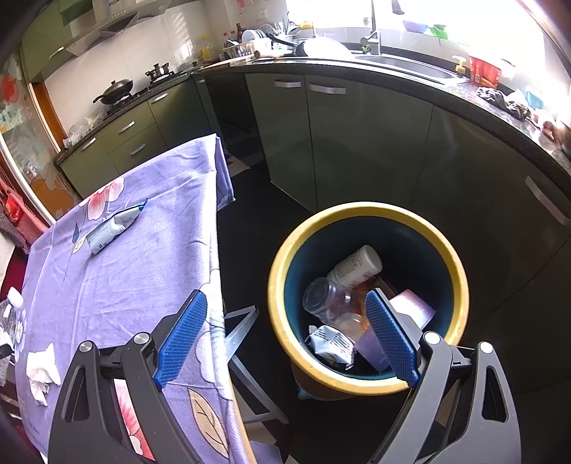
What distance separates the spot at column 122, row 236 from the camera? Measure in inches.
about 10.2 inches

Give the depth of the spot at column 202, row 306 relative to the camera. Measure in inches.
about 4.2 inches

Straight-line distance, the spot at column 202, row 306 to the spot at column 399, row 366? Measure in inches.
about 3.9 inches

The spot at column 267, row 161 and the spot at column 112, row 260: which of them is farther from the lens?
the spot at column 267, row 161

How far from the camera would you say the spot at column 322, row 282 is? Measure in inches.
about 11.5 inches

